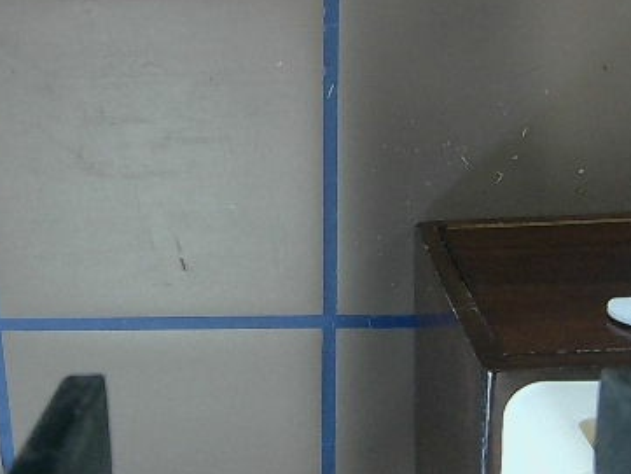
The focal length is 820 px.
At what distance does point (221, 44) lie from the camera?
1.697 feet

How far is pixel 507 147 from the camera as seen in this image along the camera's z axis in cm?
54.2

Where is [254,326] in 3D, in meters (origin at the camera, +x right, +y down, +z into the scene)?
(-0.043, 0.062, 0.579)

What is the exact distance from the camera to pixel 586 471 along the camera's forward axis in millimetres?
302

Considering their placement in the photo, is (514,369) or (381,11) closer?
(514,369)

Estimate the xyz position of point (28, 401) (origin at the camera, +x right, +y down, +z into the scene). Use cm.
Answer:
(-20.8, 11.9, 59.5)

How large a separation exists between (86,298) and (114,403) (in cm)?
8.3

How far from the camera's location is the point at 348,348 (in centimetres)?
58.6

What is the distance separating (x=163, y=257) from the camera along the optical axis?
56.2 cm

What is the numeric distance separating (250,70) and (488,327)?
0.232 metres

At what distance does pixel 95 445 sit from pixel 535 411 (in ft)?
0.802

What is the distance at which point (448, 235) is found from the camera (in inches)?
20.79

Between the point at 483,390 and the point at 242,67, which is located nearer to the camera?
the point at 483,390

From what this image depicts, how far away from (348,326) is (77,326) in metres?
0.191

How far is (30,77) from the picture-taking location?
0.522m

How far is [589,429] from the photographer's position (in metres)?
0.327

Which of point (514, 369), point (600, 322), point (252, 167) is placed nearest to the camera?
point (514, 369)

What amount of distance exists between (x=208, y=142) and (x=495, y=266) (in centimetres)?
20.1

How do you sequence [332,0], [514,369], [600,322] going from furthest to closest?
[332,0], [600,322], [514,369]

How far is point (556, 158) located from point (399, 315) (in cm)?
15.1

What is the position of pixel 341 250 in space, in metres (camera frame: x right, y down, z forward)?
(0.018, 0.009, 0.563)

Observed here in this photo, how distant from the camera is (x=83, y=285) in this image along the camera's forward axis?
567mm

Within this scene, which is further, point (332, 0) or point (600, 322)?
point (332, 0)
